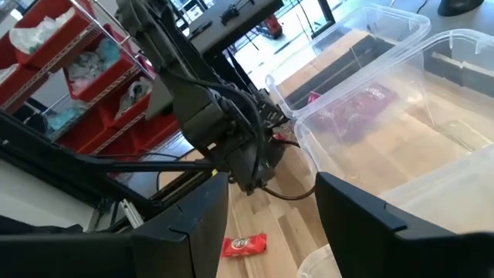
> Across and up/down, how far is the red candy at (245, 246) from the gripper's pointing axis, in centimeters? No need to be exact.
It's 2 centimeters to the left and 30 centimeters down in the gripper's frame.
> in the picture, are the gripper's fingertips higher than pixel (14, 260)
Yes.
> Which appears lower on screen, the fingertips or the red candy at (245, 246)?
In the frame, the red candy at (245, 246) appears lower than the fingertips.
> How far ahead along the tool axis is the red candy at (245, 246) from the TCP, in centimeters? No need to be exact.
I'd say 27 centimeters.
